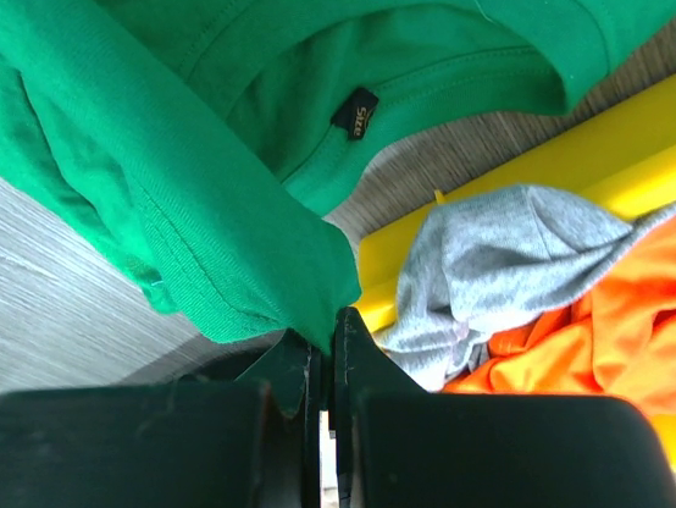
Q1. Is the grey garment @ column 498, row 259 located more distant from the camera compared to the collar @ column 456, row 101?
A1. no

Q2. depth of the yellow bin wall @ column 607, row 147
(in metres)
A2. approx. 0.170 metres

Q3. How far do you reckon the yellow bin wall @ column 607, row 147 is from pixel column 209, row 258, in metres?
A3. approx. 0.144 metres

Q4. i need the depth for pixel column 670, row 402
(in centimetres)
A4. approx. 24.3 centimetres

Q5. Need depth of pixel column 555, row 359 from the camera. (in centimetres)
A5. approx. 21.5 centimetres

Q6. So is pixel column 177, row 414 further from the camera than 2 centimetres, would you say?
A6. yes

